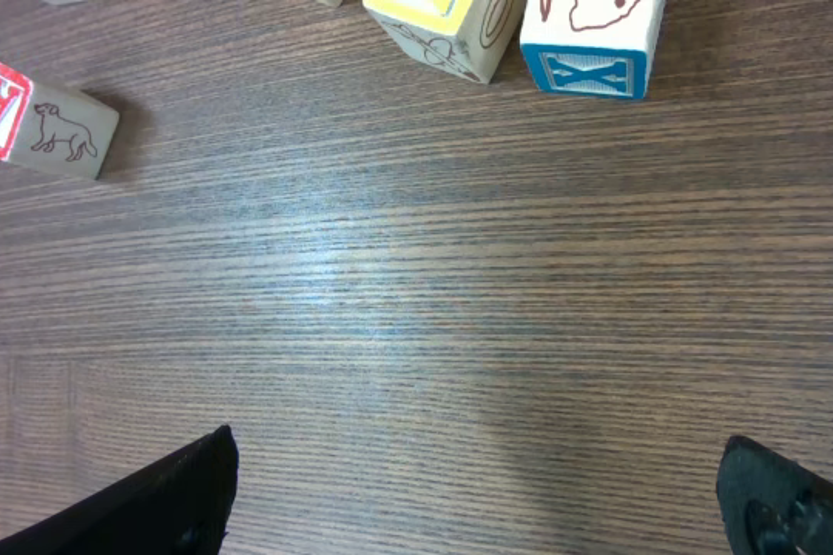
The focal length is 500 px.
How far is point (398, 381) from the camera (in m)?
0.156
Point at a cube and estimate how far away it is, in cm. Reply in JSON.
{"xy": [586, 37], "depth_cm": 11.3}
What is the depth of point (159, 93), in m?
0.190
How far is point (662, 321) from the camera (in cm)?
13.4
